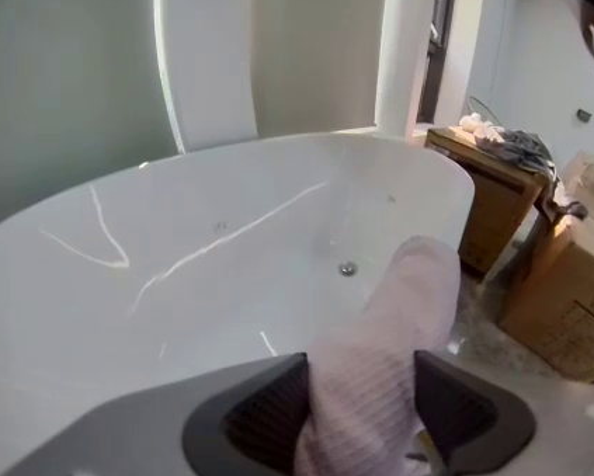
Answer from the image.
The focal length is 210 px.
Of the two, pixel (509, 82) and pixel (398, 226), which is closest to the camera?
pixel (398, 226)
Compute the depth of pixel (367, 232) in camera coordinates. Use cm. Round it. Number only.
72
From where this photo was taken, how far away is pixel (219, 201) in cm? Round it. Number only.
63
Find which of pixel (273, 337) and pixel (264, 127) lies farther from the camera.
pixel (264, 127)
